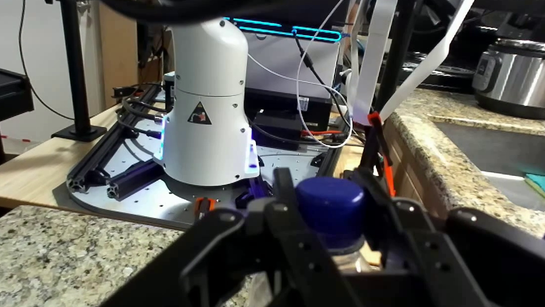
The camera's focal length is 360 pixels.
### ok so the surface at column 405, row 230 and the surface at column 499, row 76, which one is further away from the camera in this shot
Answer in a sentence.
That would be the surface at column 499, row 76.

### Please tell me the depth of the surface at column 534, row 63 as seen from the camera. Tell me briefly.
Estimated at 108.0 centimetres.

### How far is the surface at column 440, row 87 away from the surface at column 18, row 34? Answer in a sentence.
It's about 188.8 centimetres.

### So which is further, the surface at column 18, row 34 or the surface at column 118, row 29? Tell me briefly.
Looks like the surface at column 118, row 29.

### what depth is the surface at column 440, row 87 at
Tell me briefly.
About 142.0 centimetres from the camera.

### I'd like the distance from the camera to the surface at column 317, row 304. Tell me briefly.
Looks like 7.6 centimetres.

